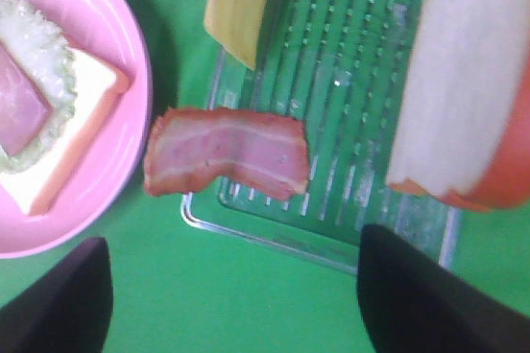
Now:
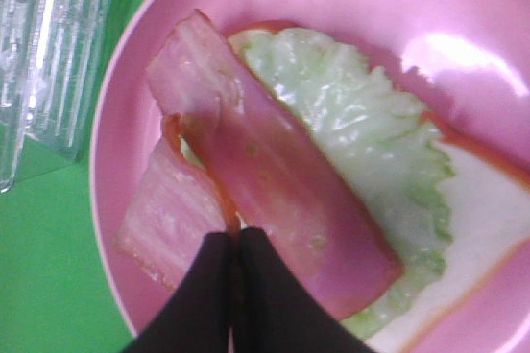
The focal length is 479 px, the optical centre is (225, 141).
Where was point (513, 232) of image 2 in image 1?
[101, 85]
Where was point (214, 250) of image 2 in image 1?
on the gripper
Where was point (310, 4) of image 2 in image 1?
out of view
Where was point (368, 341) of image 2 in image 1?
[41, 161]
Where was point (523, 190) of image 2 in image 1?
[105, 65]
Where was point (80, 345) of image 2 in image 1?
out of view
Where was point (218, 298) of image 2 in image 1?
on the gripper
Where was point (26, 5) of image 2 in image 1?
out of view
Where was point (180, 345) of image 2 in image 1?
on the gripper
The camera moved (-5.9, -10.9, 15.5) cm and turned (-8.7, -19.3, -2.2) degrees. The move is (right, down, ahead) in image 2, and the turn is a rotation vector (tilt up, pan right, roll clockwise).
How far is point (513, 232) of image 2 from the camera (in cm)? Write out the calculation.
Match in image 1: (101, 85)
Lens distortion: small
Corrected for the turn = (101, 85) rotated by (8.7, 19.3, 2.2) degrees = (268, 10)
Shift in x = 268 − 513 = -245 px
Pixels from centre = 268 − 225 = 43 px
Depth = (focal length × move right − pixels from centre × move ahead) / shift = (479 × (-5.9) − 43 × 15.5) / (-245) = (-2826.1 − 666.5) / (-245) = -3492.6 / (-245) = 14.3 cm
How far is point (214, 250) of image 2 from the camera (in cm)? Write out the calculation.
Match in image 1: it moves with the camera, so can't triangulate
Depth ≈ 10.4 cm
